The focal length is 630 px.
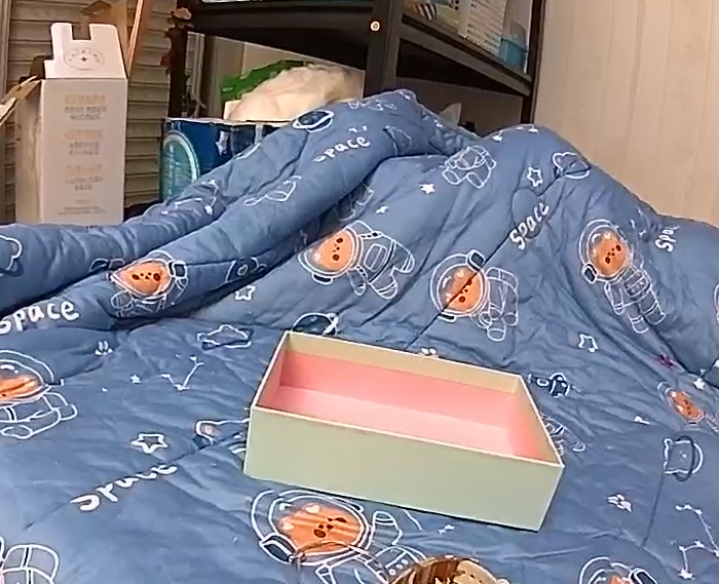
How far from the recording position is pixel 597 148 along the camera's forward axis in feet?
5.124

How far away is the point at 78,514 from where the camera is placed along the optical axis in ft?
0.966

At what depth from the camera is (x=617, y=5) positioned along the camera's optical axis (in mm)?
1458

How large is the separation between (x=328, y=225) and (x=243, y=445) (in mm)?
386

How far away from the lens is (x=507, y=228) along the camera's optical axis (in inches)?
27.77

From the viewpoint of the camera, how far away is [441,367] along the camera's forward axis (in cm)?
51.8

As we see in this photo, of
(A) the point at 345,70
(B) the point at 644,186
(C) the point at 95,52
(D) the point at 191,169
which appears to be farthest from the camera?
(B) the point at 644,186

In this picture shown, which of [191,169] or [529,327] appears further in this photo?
[191,169]

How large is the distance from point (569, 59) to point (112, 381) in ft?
5.026

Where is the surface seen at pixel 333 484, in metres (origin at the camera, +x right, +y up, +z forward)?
(-0.014, -0.119, 0.379)

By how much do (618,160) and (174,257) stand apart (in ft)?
4.323

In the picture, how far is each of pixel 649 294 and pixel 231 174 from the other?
524 mm

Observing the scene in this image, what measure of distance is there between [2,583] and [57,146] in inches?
24.85

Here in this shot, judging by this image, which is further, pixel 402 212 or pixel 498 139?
pixel 498 139

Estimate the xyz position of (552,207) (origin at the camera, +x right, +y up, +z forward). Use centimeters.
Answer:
(23.2, 10.6, 72.8)

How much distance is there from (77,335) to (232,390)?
142mm

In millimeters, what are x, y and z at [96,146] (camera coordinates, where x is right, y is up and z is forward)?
(-339, 207, 780)

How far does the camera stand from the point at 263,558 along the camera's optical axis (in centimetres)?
30.3

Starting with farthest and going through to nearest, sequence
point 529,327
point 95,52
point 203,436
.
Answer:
1. point 95,52
2. point 529,327
3. point 203,436

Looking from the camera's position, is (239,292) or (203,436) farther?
(239,292)

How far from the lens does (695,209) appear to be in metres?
1.433

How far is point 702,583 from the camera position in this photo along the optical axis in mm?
365

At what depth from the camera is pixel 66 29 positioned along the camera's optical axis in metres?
0.741
